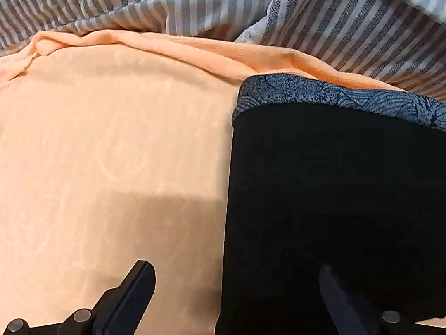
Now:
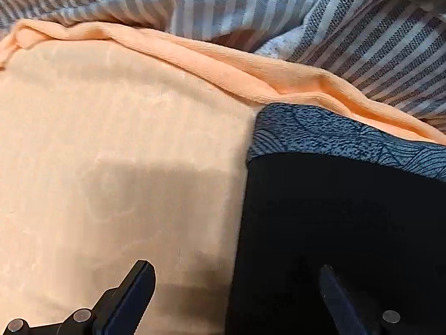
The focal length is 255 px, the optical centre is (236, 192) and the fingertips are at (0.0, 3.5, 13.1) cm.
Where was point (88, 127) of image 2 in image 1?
[104, 111]
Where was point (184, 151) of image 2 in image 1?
[182, 125]
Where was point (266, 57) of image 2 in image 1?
[242, 43]
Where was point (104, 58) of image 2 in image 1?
[114, 58]
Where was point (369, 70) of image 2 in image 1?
[332, 45]
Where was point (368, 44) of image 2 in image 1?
[326, 22]
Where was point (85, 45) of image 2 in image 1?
[97, 49]
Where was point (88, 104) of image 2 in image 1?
[102, 95]
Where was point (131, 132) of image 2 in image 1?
[138, 115]
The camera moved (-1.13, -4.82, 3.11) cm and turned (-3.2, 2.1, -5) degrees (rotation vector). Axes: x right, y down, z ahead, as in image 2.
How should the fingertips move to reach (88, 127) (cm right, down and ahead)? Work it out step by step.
In image 1: (104, 111)
Lens distortion: too large to triangulate
Depth ≈ 16.2 cm
Right of the camera ≈ -11.0 cm
Down from the camera ≈ -4.8 cm
Offset = (right, down, depth) − fingertips = (-11.0, -4.8, 16.2) − (0.0, 3.5, 13.1) = (-11.0, -8.3, 3.1) cm
Between the fingers? no
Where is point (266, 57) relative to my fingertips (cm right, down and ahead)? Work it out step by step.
In image 1: (242, 43)
Lens distortion: too large to triangulate
Depth ≈ 16.9 cm
Right of the camera ≈ 2.2 cm
Down from the camera ≈ -10.0 cm
Offset = (right, down, depth) − fingertips = (2.2, -10.0, 16.9) − (0.0, 3.5, 13.1) = (2.2, -13.5, 3.8) cm
Between the fingers? no
